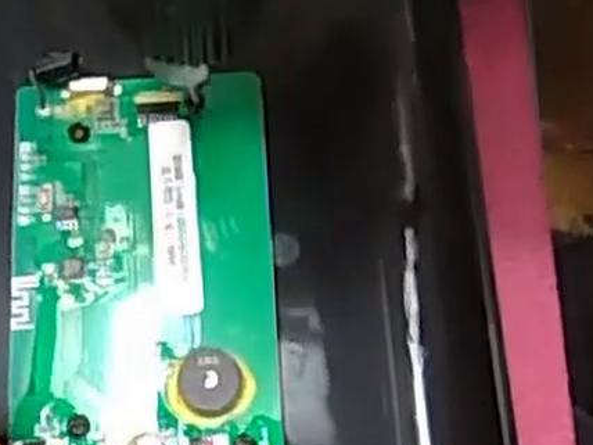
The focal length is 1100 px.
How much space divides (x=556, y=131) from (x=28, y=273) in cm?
67.5

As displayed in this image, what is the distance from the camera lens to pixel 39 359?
244 millimetres

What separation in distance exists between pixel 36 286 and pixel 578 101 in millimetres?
669

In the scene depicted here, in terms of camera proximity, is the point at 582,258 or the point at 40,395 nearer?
the point at 40,395

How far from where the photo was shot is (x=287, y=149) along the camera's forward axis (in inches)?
13.47

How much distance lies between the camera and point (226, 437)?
0.238 m

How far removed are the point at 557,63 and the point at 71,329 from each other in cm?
64.2

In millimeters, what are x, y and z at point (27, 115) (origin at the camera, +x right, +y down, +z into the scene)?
(-66, -26, 268)

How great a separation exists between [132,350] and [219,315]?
0.84 inches

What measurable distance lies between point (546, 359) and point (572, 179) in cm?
68.6

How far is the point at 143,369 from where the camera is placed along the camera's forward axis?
9.60 inches

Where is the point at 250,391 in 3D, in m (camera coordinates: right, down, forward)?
(-0.010, 0.037, 0.242)

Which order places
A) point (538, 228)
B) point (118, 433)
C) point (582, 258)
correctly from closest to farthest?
point (118, 433) < point (538, 228) < point (582, 258)

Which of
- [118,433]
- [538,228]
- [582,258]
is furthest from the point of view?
[582,258]

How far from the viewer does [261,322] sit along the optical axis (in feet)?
0.820

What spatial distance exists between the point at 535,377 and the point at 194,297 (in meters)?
0.081

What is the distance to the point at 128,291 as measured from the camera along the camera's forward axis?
25.0cm

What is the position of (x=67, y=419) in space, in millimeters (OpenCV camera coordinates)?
(-51, 43, 239)

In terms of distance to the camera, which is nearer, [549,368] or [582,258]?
[549,368]

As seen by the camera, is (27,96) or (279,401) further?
(27,96)

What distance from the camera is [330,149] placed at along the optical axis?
13.40 inches

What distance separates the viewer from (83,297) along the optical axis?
25.0cm

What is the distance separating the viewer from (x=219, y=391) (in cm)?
23.6
